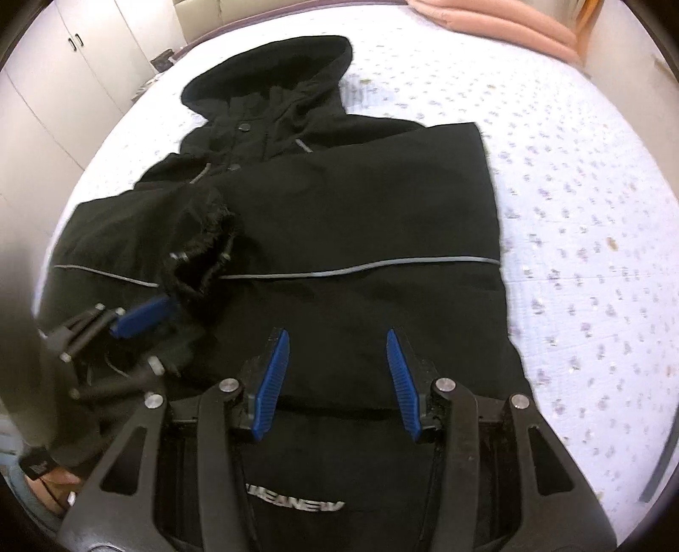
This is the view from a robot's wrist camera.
i need the depth for pixel (360,118)
[cm]

23.1 cm.

Between pixel (360,121) and pixel (357,238), how far is it? [cm]

13.7 cm.

Give the depth of pixel (117,233) relative to the camera. [cm]

18.2 cm.

What is the depth value of pixel (360,121)? [cm]

22.9 cm.

Estimate the distance that separates pixel (562,254) and pixel (357,313). [cm]

20.0 cm.

Camera-to-pixel (562,254) range? [cm]

17.4 cm.

At what distance from the camera does pixel (357,238) appear? [cm]

17.6 cm.

If I'm looking through this camera, how far away is pixel (357,313)? [cm]

16.0 cm.

